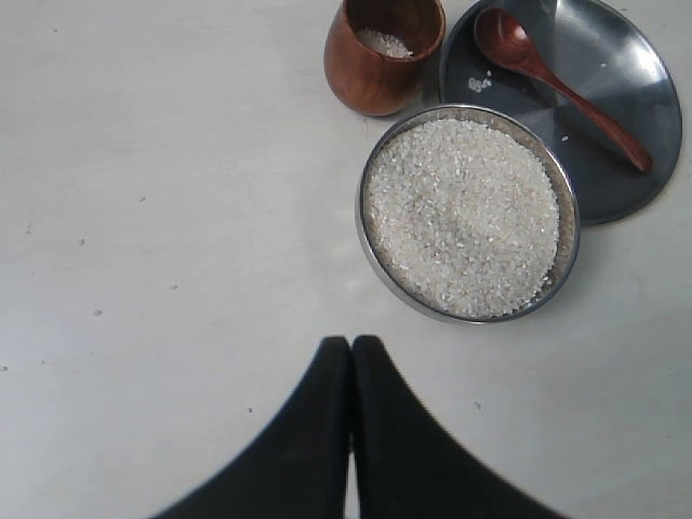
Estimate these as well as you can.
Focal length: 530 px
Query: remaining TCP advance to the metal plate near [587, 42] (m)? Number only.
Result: 0.370
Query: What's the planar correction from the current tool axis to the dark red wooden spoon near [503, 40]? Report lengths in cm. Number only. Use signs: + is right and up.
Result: [12.2, 6.8]
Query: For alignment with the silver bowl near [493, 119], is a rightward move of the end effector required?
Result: Yes
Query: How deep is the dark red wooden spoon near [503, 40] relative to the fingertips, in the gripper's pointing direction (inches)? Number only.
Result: 13.6
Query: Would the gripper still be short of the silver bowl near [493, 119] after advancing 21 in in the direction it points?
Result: No
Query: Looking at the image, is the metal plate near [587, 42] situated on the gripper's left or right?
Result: right
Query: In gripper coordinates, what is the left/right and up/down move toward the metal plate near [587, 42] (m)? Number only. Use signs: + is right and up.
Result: [0.198, 0.065]
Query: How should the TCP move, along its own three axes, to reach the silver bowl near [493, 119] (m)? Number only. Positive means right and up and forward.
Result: [0.094, 0.022, 0.246]
